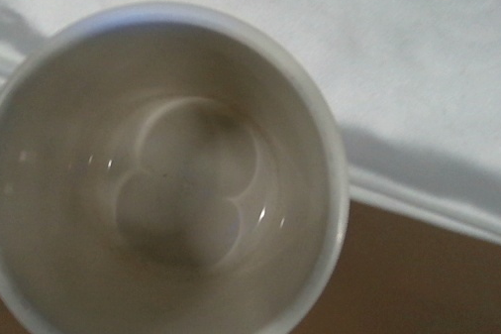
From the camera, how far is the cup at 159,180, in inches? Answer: 6.9 inches
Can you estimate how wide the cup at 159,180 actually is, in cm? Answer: 9.1 centimeters
